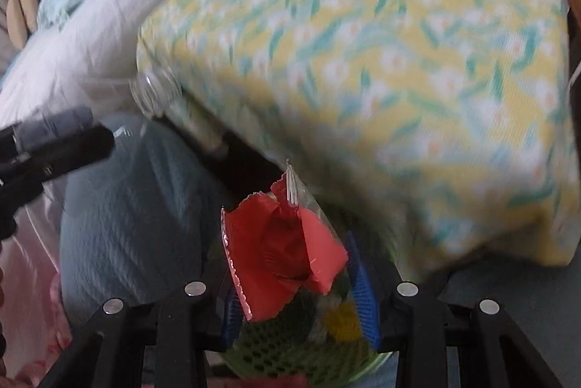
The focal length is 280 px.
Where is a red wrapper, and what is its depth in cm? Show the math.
Position in the image: (279, 247)
Edges: (243, 201), (298, 288)
Span in the image = √((298 - 243)² + (288 - 201)²) = 103 px
Physical span ≈ 3.7 cm
Depth = focal length × physical span / span in the image = 280 × 3.7 / 103 = 10.1 cm
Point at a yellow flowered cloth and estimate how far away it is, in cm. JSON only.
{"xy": [400, 63], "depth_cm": 13.4}
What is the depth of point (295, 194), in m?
0.099
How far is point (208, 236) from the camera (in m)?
0.345
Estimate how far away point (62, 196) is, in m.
0.225
